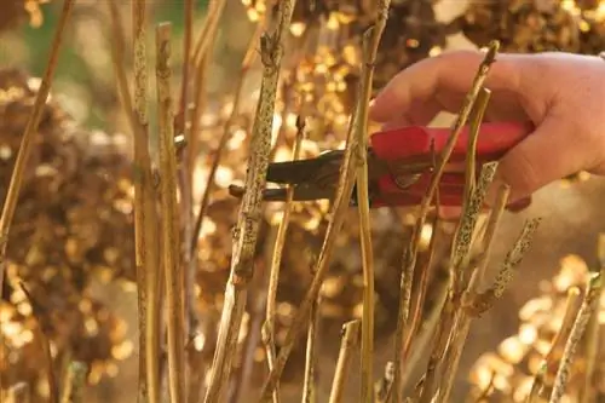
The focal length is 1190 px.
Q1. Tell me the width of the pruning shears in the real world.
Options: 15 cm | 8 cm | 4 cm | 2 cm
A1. 4 cm

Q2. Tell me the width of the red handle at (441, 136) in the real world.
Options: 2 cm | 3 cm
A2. 2 cm

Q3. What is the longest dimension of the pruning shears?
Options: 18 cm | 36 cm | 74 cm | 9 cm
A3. 18 cm

